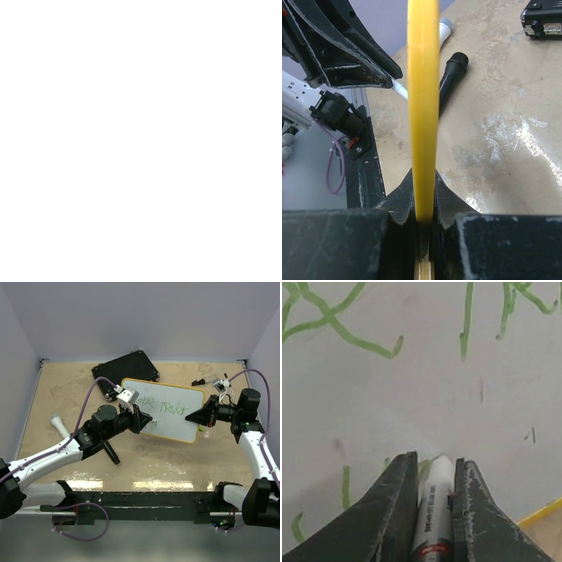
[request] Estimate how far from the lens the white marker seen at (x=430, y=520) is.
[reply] approximately 4.6 inches
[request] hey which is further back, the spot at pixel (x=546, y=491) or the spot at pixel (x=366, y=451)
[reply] the spot at pixel (x=546, y=491)
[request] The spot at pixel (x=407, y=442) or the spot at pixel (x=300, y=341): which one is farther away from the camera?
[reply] the spot at pixel (x=407, y=442)
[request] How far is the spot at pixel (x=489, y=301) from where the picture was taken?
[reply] approximately 6.6 inches
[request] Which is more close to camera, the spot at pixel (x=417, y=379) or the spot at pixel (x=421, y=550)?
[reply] the spot at pixel (x=421, y=550)
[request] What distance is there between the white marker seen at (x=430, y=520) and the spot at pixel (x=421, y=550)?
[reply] approximately 0.4 inches
